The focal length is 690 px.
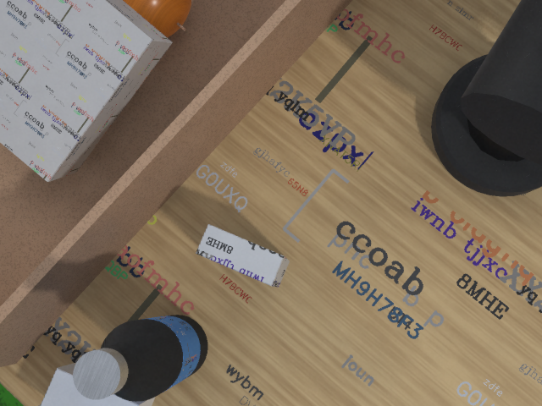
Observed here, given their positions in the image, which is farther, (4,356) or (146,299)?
(146,299)

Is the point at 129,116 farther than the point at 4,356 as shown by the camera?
Yes

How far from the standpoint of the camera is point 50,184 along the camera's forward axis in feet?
2.23

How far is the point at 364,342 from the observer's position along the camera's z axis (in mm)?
639

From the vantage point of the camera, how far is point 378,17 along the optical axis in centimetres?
67.9

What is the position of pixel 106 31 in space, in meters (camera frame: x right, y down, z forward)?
(-0.137, -0.142, 0.569)

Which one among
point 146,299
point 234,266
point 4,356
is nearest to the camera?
point 234,266

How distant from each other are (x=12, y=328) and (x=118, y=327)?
0.405ft

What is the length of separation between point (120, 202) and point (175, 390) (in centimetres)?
19.7

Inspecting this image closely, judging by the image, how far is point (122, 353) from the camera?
0.45 metres

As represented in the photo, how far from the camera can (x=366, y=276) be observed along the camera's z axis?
64.6 centimetres

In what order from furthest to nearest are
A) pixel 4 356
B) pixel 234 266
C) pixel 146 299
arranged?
pixel 146 299
pixel 4 356
pixel 234 266

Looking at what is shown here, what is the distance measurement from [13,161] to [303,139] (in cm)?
29.0

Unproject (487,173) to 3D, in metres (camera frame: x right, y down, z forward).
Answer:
(0.194, -0.026, 0.615)

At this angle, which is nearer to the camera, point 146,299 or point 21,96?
point 21,96

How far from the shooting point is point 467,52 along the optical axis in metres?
0.67

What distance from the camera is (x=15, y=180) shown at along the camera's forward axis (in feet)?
2.24

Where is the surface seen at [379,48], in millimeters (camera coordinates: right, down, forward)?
(107, -152, 675)

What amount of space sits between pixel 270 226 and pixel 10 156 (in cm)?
27.1

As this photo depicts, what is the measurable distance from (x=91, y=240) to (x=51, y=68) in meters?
0.15

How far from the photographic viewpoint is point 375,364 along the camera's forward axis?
2.084ft

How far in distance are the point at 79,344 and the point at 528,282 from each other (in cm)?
42.7

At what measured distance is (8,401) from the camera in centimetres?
135.1
